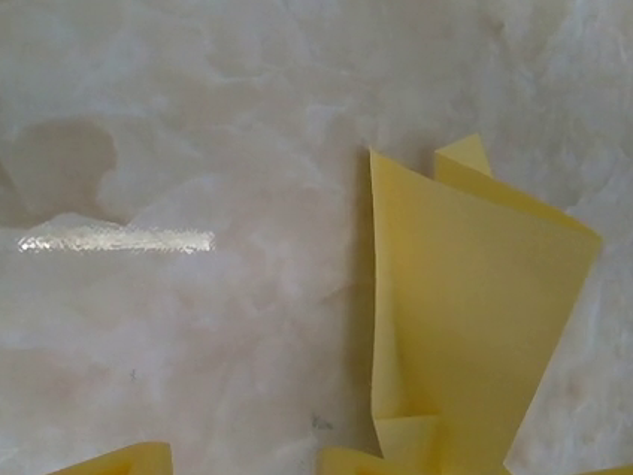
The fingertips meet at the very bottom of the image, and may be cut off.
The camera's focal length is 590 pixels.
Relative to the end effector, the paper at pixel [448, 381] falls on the right.
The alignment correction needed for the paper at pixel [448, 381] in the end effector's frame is 0.074 m to the right and 0.063 m down.
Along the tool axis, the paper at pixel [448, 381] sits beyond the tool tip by 0.105 m.
